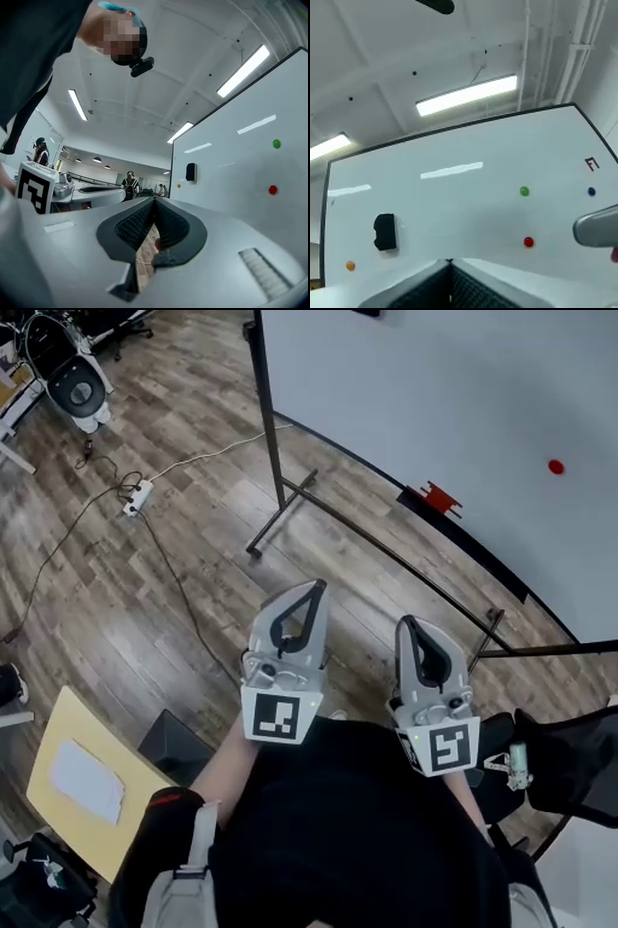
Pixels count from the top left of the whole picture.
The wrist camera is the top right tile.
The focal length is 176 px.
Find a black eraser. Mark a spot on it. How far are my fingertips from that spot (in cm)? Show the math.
Where the fingertips would meet: pixel (452, 247), depth ≈ 11.0 cm
Black eraser: pixel (383, 232), depth ≈ 49.6 cm
Forward = object depth - fingertip depth = 49.6 - 11.0 = 38.6 cm
Right of the fingertips ≈ -17.9 cm
Down from the fingertips ≈ 14.6 cm
Distance = √(forward² + right² + down²) = √(38.6² + (-17.9)² + 14.6²) = 45.0 cm
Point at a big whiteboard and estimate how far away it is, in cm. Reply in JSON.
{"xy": [463, 206], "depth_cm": 54.4}
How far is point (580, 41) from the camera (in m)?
1.487
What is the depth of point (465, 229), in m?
0.506
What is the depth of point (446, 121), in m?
3.186
